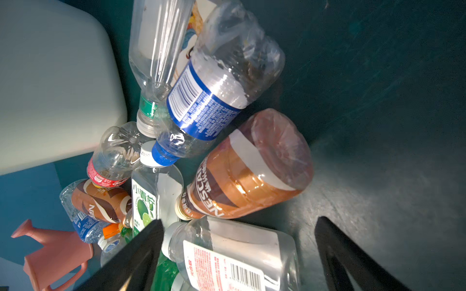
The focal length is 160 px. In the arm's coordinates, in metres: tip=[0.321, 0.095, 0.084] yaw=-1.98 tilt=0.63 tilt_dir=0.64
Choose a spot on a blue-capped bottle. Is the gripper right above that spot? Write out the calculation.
Blue-capped bottle: pixel (235, 65)
Where the gripper would land: (247, 210)
Error right in the picture ≈ -0.011 m
Error up in the picture ≈ 0.088 m
Picture right, in the arm's axes = (cos(yaw), sin(yaw)) = (cos(-1.98), sin(-1.98)) = (-0.398, -0.917)
Picture up, in the arm's axes = (-sin(yaw), cos(yaw)) = (0.917, -0.398)
Move = error right × picture right + error up × picture up = -0.011 × (-0.398, -0.917) + 0.088 × (0.917, -0.398) = (0.085, -0.025) m
New position = tip + move = (0.321, 0.095) + (0.085, -0.025) = (0.406, 0.070) m
Length of the move = √(0.085² + (-0.025)²) = 0.089 m
Lined up (within 0.02 m)? 0.089 ≥ 0.02, so no
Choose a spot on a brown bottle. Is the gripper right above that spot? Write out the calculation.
Brown bottle: pixel (256, 171)
Where the gripper would land: (247, 210)
Error right in the picture ≈ 0.010 m
Error up in the picture ≈ 0.032 m
Picture right, in the arm's axes = (cos(yaw), sin(yaw)) = (cos(-1.98), sin(-1.98)) = (-0.398, -0.917)
Picture up, in the arm's axes = (-sin(yaw), cos(yaw)) = (0.917, -0.398)
Move = error right × picture right + error up × picture up = 0.010 × (-0.398, -0.917) + 0.032 × (0.917, -0.398) = (0.025, -0.022) m
New position = tip + move = (0.321, 0.095) + (0.025, -0.022) = (0.346, 0.073) m
Length of the move = √(0.025² + (-0.022)²) = 0.033 m
Lined up (within 0.02 m)? 0.033 ≥ 0.02, so no
